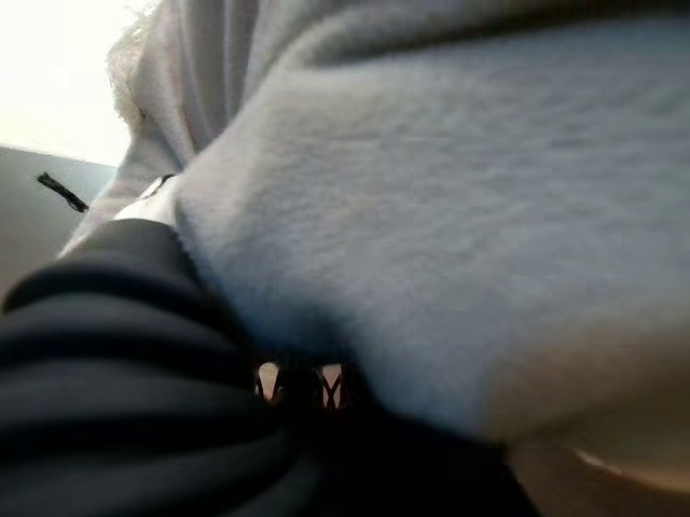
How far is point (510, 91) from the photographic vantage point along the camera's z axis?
0.162 feet

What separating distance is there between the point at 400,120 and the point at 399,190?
0.036 feet

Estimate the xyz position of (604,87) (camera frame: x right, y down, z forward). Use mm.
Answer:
(38, -20, 46)

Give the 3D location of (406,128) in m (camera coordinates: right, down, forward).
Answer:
(0.014, -0.018, 0.054)

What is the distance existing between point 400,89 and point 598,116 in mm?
27

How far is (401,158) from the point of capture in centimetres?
5.4

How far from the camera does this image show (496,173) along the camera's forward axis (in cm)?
5.0

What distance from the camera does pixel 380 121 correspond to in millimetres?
55

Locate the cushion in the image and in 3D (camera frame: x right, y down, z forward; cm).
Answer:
(454,205), at (2.0, -0.5, 5.2)

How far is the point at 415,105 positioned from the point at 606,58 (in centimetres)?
2.5

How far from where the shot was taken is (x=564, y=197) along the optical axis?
4.7 cm

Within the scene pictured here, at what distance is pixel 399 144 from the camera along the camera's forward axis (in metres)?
0.054

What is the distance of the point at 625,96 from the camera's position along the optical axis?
0.045 meters

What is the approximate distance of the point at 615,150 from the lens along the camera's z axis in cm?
4.5
